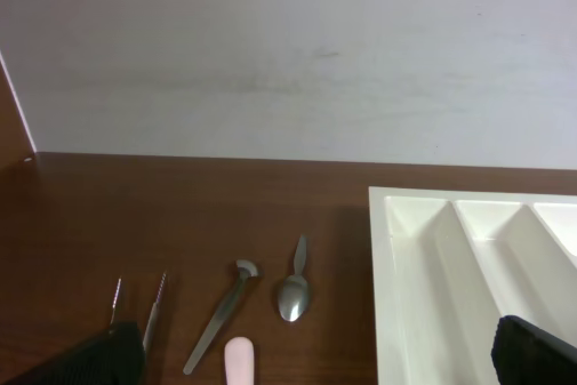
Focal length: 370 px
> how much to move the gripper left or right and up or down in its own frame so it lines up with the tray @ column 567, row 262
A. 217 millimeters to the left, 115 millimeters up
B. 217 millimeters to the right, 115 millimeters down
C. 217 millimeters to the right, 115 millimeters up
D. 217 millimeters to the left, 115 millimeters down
B
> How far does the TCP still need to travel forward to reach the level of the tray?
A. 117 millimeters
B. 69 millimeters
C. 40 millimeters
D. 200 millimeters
D
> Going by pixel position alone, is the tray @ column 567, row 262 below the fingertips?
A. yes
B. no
B
